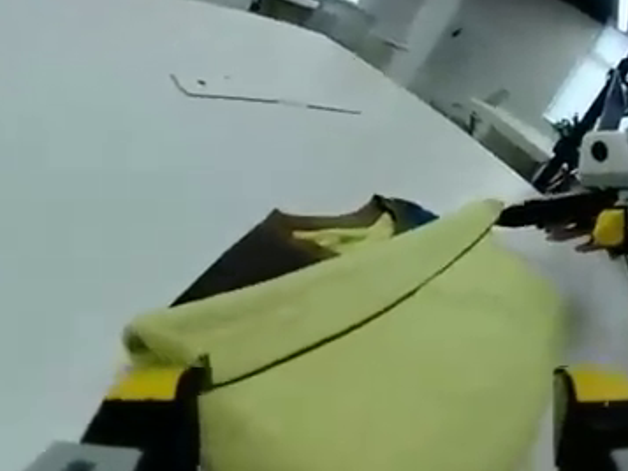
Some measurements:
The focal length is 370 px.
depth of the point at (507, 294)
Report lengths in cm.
It's about 31.2 centimetres away.
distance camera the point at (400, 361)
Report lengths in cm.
About 20.2 centimetres.
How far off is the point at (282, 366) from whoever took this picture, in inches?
6.7 inches or so.
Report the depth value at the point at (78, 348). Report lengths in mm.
Approximately 130 millimetres.
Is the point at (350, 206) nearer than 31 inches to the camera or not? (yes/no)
yes
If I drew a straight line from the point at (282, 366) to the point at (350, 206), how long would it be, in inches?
About 7.0 inches.
